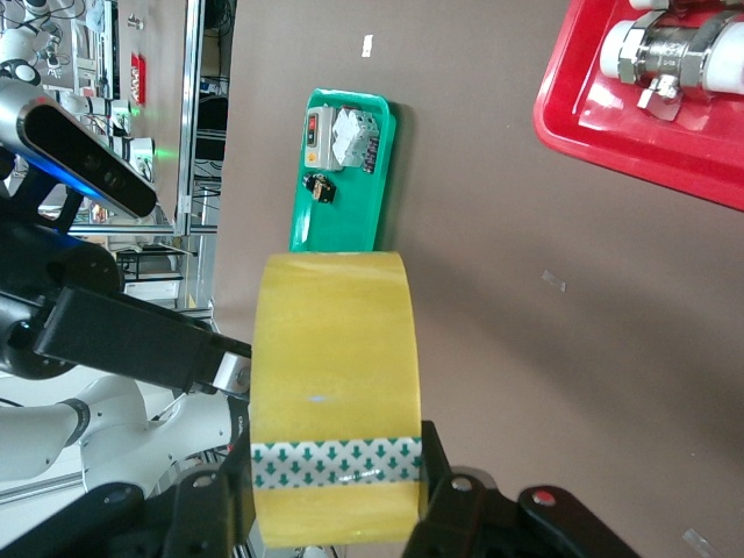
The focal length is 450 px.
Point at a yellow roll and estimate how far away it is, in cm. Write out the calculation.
Location: (334, 377)
Edges: (252, 400), (419, 398)
Span in the image = √((419 − 252)² + (400 − 398)²) = 167 px
Actual span ≈ 4.9 cm
Depth = focal length × actual span ÷ span in the image = 450 × 4.9 ÷ 167 = 13.2 cm
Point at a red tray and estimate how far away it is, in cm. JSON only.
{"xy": [587, 119], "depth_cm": 39.8}
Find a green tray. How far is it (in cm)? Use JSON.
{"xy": [342, 226], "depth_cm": 76.9}
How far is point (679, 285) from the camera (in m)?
0.350
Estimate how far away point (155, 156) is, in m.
2.312
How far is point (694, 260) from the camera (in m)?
0.340
